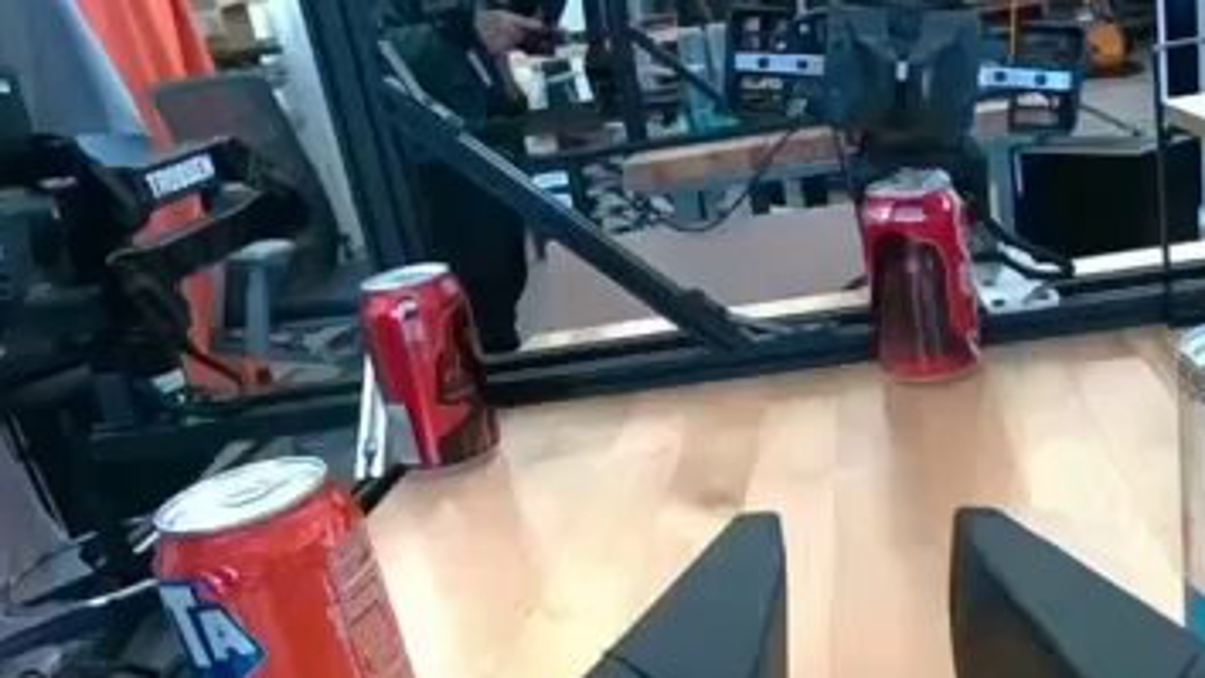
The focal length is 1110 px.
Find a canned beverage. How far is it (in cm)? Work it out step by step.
Pixel: (913, 226)
Endpoints: (907, 171), (933, 377)
Span in pixels = sqrt((933 - 907)^2 + (377 - 171)^2) = 208 px
Physical span: about 12.7 cm
Distance = focal length * physical span / span in pixels = 1110 * 12.7 / 208 = 67.8 cm
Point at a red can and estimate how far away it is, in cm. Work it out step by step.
Pixel: (413, 311)
Endpoints: (403, 271), (451, 463)
Span in pixels = sqrt((451 - 403)^2 + (463 - 271)^2) = 198 px
Physical span: about 12.2 cm
Distance = focal length * physical span / span in pixels = 1110 * 12.2 / 198 = 68.4 cm
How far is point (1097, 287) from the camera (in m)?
0.782
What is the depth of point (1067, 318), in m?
0.748
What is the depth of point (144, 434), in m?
0.838
